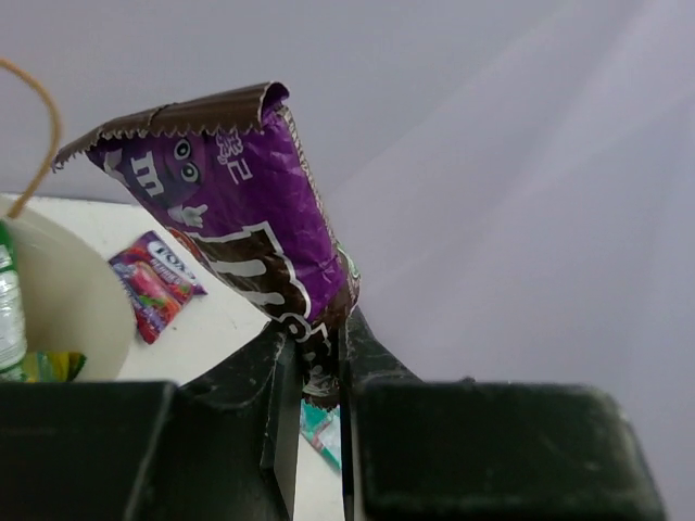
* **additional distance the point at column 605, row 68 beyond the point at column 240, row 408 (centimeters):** 64
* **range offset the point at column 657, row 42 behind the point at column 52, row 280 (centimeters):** 35
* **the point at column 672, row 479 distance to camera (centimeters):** 68
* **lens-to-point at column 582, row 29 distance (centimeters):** 71
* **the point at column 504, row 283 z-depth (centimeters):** 80
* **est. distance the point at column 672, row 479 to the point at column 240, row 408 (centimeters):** 89
